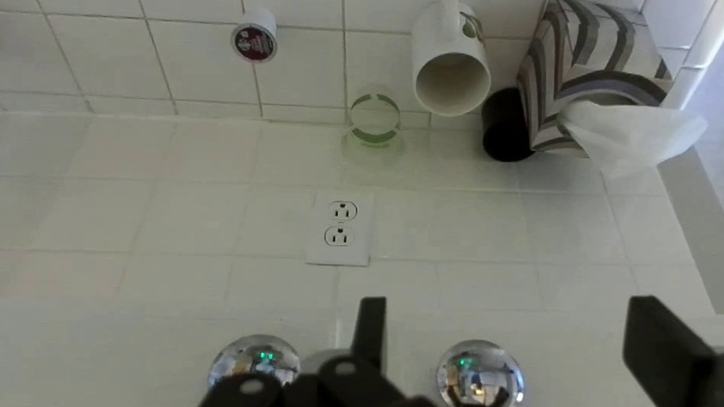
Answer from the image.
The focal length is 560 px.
<question>Consider two statements: the mug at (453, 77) is to the right of the wall outlet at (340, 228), and the mug is to the left of the wall outlet. Which statement fails, the second claim or the first claim?
a: the second claim b: the first claim</question>
<answer>a: the second claim</answer>
<question>If the black container at (504, 120) were shoved to the right across the picture, would it head toward the edge or the middle?
a: the edge b: the middle</question>
<answer>a: the edge</answer>
<question>Sweeping a ruler's edge top-to-bottom across the picture, which object does it meet first, the wall outlet or the mug?
a: the wall outlet b: the mug</question>
<answer>b: the mug</answer>
<question>Would a person facing the camera see the wall outlet to the left of the mug?
a: no b: yes</question>
<answer>a: no</answer>
